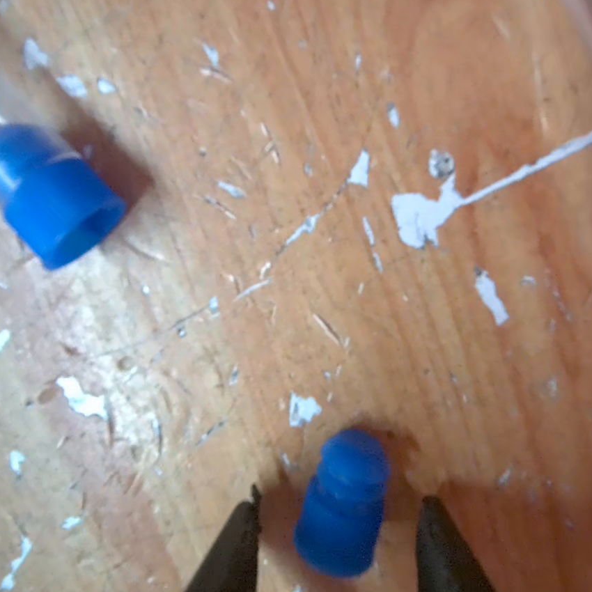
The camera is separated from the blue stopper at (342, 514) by 3 in.
